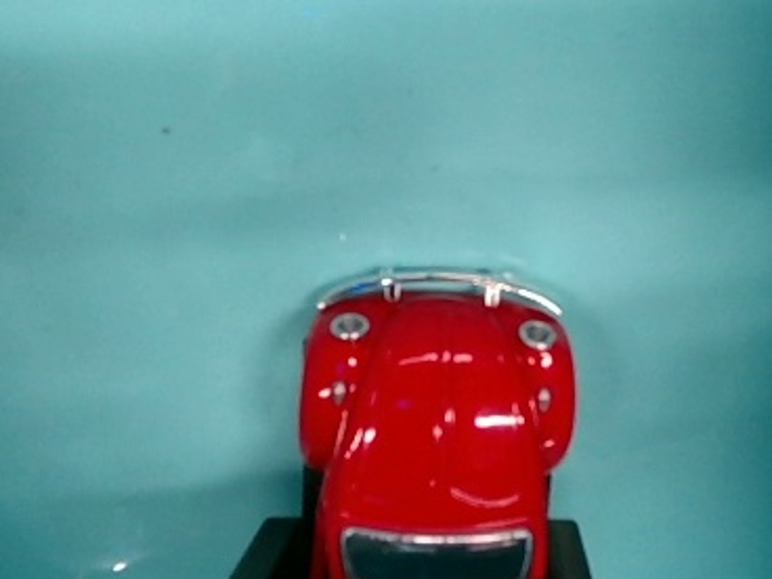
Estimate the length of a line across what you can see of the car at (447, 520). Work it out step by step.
True size ≈ 3.5 cm
Edges: (313, 518), (546, 523)
Size in pixels = √((546 - 313)² + (523 - 518)²) = 233 px
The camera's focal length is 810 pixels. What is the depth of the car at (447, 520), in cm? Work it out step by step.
Distance = focal length × true size / size in pixels = 810 × 3.5 / 233 = 12.2 cm
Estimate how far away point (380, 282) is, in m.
0.145
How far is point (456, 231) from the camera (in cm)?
14.6
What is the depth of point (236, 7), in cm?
12.4
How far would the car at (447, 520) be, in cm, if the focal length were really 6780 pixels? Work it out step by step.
Distance = focal length × true size / size in pixels = 6780 × 3.5 / 233 = 101.8 cm
